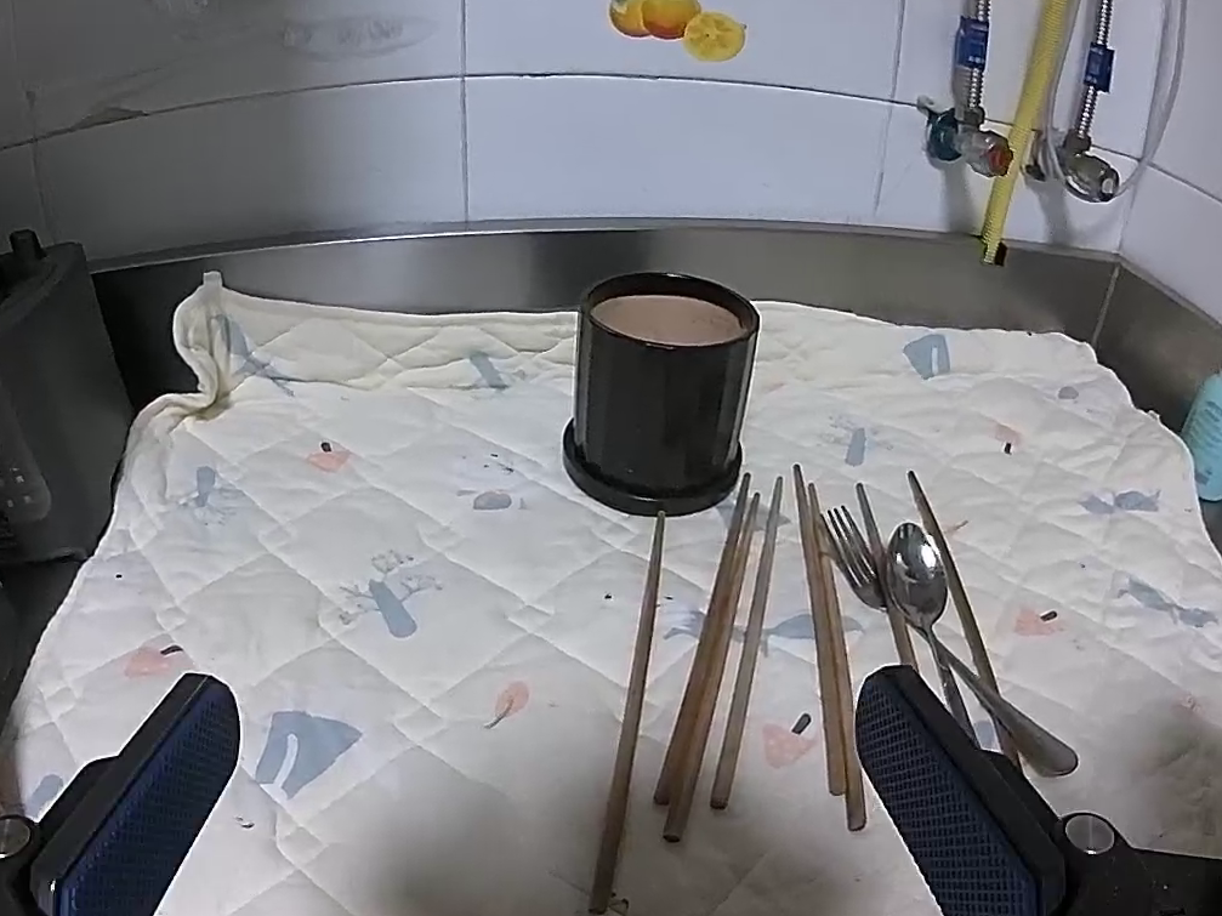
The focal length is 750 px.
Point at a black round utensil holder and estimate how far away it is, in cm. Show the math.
Position in the image: (660, 443)
Endpoints: (576, 384), (746, 405)
Span in the image = sqrt((746 - 576)**2 + (405 - 384)**2) = 171 px
True span ~ 9.7 cm
Depth = focal length * true span / span in the image = 750 * 9.7 / 171 = 42.5 cm
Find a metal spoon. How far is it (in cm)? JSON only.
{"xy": [916, 580], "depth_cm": 35.4}
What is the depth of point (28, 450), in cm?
34.5
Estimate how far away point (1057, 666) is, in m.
0.33
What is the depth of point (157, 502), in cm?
42.8
